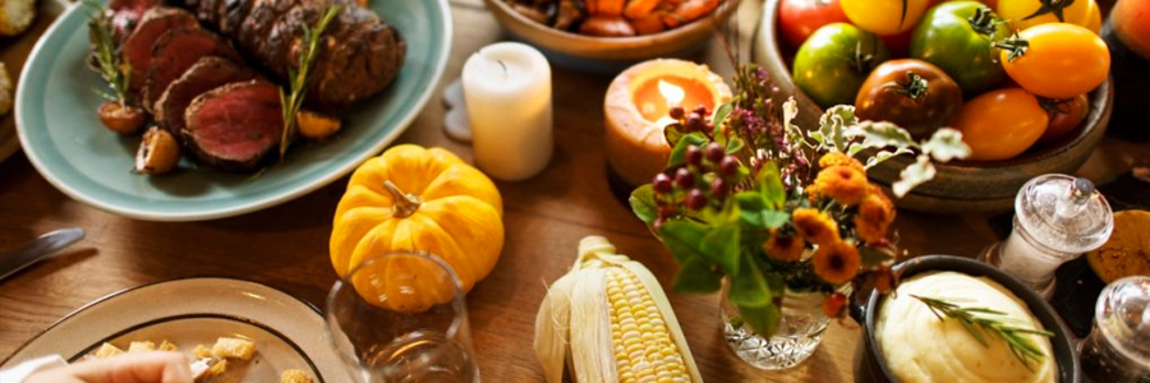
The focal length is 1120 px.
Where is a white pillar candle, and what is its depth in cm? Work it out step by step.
Pixel: (509, 110)
Edges: (502, 42), (516, 179)
Size in pixels = sqrt((516 - 502)^2 + (179 - 42)^2) = 138 px
Physical size: about 9.3 cm
Distance from the camera = focal length * physical size / size in pixels = 1120 * 9.3 / 138 = 75.5 cm
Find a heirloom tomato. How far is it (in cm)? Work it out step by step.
Pixel: (1057, 60)
Edges: (1001, 58), (1109, 63)
Size in pixels = sqrt((1109 - 1001)^2 + (63 - 58)^2) = 108 px
Physical size: about 6.5 cm
Distance from the camera = focal length * physical size / size in pixels = 1120 * 6.5 / 108 = 67.4 cm
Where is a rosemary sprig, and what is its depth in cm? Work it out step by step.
Pixel: (990, 327)
Edges: (911, 295), (1045, 355)
Size in pixels = sqrt((1045 - 911)^2 + (355 - 295)^2) = 147 px
Physical size: about 7.5 cm
Distance from the camera = focal length * physical size / size in pixels = 1120 * 7.5 / 147 = 57.1 cm
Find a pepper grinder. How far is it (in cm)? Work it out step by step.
Pixel: (1052, 229)
Edges: (1007, 272), (1093, 188)
Size in pixels = sqrt((1093 - 1007)^2 + (272 - 188)^2) = 120 px
Physical size: about 6.9 cm
Distance from the camera = focal length * physical size / size in pixels = 1120 * 6.9 / 120 = 64.4 cm
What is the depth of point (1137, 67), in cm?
75.4
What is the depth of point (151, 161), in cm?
74.7
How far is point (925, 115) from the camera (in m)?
0.671
